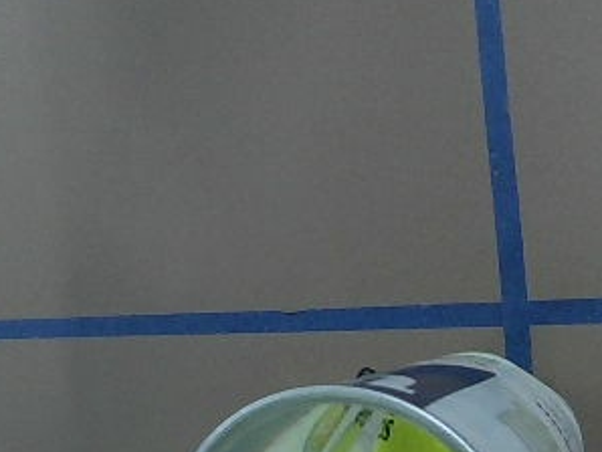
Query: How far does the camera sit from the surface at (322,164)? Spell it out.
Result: forty-two centimetres
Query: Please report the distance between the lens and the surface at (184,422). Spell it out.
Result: forty-three centimetres
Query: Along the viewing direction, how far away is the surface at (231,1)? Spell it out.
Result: forty-four centimetres
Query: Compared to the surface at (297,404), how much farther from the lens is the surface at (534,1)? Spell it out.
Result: seventeen centimetres
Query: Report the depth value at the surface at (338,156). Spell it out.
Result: forty-two centimetres
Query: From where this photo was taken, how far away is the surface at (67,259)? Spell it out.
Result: forty-six centimetres
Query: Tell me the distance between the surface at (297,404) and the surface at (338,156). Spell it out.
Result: twenty-one centimetres
